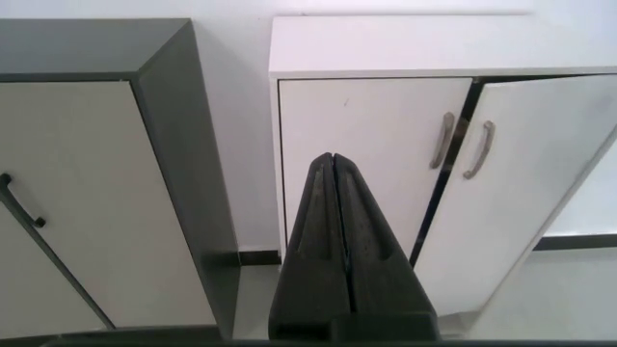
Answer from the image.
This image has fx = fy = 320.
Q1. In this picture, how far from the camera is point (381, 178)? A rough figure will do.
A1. 0.56 m.

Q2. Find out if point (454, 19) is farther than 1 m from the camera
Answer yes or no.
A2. No.

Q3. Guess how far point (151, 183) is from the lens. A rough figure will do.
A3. 0.54 m.

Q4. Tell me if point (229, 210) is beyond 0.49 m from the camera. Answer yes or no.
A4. Yes.

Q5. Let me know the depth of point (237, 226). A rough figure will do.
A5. 1.07 m.

